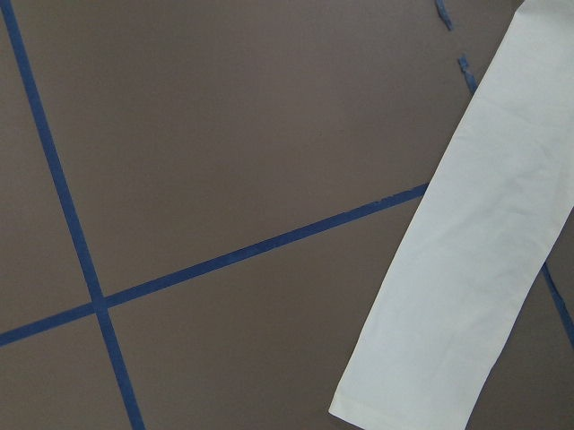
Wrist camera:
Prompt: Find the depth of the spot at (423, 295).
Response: approx. 38.1 cm

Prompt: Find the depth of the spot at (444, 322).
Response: approx. 37.9 cm

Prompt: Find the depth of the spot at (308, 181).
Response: approx. 38.3 cm

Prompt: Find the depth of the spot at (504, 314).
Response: approx. 38.4 cm

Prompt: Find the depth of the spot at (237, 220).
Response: approx. 37.2 cm

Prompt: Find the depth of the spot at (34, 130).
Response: approx. 36.2 cm

